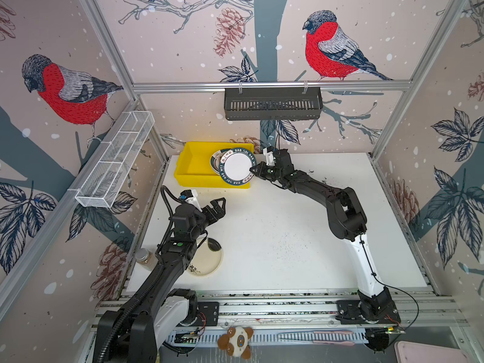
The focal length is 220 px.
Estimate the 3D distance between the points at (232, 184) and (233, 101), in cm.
36.9
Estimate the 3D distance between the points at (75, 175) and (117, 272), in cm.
42.3
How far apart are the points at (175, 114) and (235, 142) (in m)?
0.34
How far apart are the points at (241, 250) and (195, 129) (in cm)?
66.4
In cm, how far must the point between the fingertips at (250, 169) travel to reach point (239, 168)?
5.5
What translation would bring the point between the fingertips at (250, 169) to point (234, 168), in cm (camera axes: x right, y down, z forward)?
-7.2, -0.5, 2.4
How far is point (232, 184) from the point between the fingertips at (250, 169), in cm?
10.3
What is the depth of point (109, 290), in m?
0.82
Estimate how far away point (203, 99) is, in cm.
104.4
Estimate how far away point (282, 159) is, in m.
0.82
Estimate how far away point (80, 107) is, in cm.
71.9
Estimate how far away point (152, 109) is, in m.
1.07
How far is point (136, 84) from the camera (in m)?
0.97
